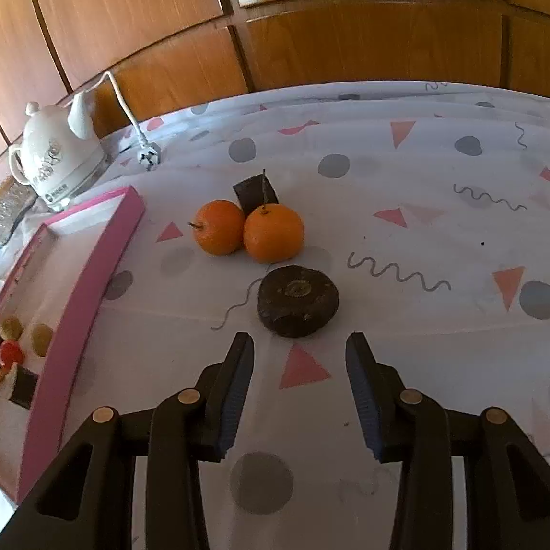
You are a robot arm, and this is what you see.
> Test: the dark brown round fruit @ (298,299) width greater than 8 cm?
no
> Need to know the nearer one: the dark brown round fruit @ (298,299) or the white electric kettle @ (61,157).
dark brown round fruit
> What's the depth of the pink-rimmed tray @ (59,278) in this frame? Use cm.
23.4
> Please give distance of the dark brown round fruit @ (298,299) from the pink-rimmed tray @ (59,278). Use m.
0.266
